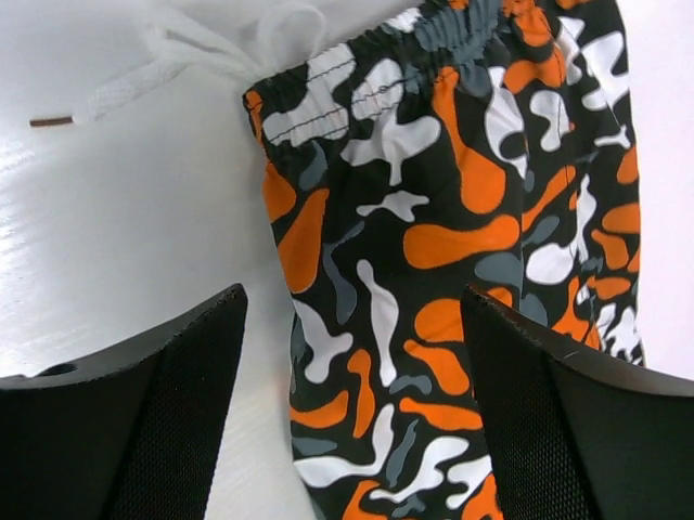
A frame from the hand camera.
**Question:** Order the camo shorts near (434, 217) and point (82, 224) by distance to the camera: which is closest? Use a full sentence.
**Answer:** The nearer to the camera, of the camo shorts near (434, 217) and point (82, 224), is point (82, 224).

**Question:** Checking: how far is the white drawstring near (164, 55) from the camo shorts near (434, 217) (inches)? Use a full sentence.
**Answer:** Taking depth into account, the white drawstring near (164, 55) and the camo shorts near (434, 217) are 4.9 inches apart.

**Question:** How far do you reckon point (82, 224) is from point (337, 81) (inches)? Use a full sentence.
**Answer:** Measured in 3D, the distance from point (82, 224) to point (337, 81) is 4.4 inches.

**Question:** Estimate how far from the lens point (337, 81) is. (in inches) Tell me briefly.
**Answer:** The image puts point (337, 81) at a depth of 6.5 inches.

